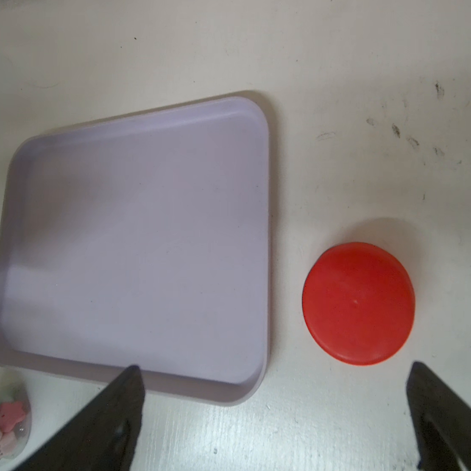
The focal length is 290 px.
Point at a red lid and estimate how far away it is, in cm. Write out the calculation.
Position in the image: (358, 290)
Edge pixels: (302, 303), (414, 303)
Span in the image = 414 - 302 = 112 px
True span ≈ 6.4 cm
Distance from the camera = focal length × true span / span in the image = 290 × 6.4 / 112 = 16.6 cm
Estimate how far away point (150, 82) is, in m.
0.29
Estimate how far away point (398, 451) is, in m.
0.18
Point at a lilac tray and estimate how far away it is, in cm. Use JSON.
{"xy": [132, 265], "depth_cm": 25.8}
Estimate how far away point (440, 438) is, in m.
0.08
